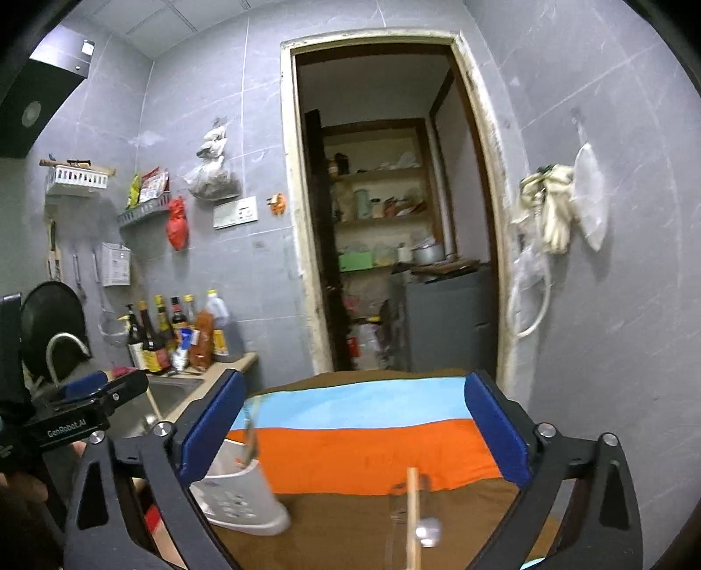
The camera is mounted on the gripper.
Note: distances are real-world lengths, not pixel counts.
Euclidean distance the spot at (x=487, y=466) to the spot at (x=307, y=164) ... 1.01 m
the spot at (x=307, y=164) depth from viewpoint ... 0.90 m
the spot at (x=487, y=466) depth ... 0.31 m
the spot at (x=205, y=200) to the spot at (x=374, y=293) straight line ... 1.58 m
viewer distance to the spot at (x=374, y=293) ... 2.21 m
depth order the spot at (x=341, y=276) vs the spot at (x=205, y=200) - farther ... the spot at (x=341, y=276)
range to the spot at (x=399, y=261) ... 2.05 m
